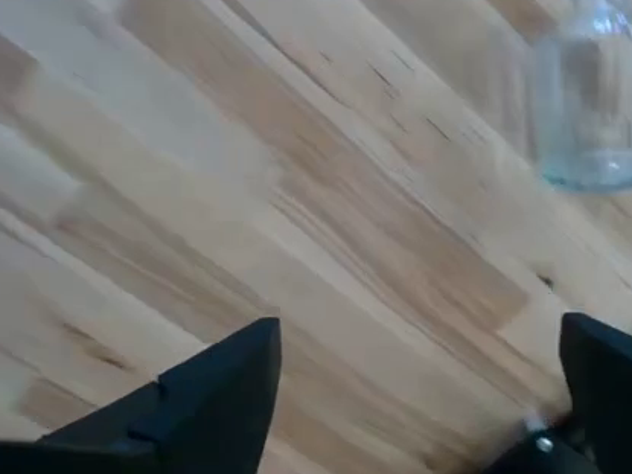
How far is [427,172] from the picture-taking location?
286 mm

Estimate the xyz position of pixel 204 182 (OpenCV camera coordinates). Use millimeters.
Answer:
(-63, -32, 299)

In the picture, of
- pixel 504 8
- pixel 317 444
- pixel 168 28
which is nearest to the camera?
pixel 504 8

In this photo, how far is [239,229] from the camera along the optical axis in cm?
30.7

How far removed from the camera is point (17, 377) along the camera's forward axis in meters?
0.36

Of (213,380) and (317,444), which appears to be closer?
(213,380)

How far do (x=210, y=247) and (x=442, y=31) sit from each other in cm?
18.3

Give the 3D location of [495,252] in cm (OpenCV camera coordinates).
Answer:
(11.2, 0.9, 29.8)

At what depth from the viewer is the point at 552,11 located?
0.820 feet

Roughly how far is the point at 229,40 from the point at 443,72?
11.6 cm

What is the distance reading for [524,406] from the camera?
0.34 m

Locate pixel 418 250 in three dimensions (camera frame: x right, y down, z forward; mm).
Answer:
(64, 9, 303)

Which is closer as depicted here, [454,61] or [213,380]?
[213,380]

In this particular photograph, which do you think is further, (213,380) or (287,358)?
(287,358)

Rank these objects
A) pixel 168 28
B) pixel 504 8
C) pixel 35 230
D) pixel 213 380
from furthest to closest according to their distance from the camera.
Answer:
1. pixel 35 230
2. pixel 168 28
3. pixel 504 8
4. pixel 213 380

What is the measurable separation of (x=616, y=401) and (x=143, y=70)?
0.900 feet

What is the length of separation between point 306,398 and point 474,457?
135 mm

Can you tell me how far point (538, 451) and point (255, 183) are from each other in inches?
10.24

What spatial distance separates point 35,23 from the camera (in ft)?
0.91

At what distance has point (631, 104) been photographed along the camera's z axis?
26.1cm

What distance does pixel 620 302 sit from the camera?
0.30 m

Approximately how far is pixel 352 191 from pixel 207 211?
8.7 cm

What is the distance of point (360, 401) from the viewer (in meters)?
0.34
